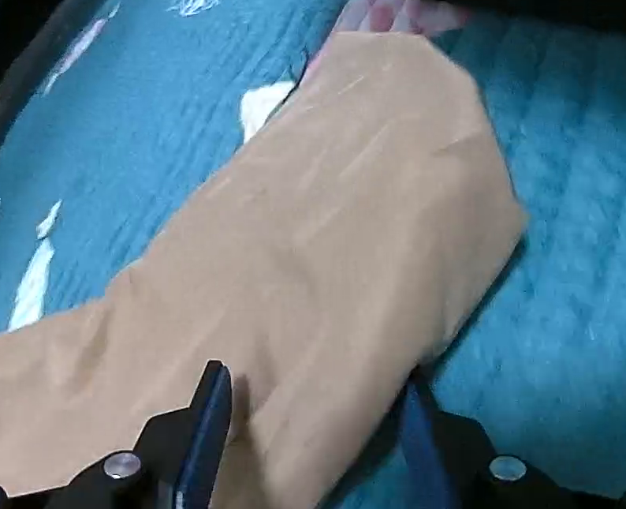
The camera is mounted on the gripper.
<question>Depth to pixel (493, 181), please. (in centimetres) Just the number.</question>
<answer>13.0</answer>
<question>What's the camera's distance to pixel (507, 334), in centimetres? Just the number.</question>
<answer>13.6</answer>
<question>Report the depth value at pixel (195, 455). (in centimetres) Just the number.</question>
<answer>8.1</answer>
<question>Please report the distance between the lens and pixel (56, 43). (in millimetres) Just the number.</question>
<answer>757</answer>
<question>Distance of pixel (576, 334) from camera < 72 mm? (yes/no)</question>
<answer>No.</answer>
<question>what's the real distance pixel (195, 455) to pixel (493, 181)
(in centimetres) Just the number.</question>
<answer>10.4</answer>
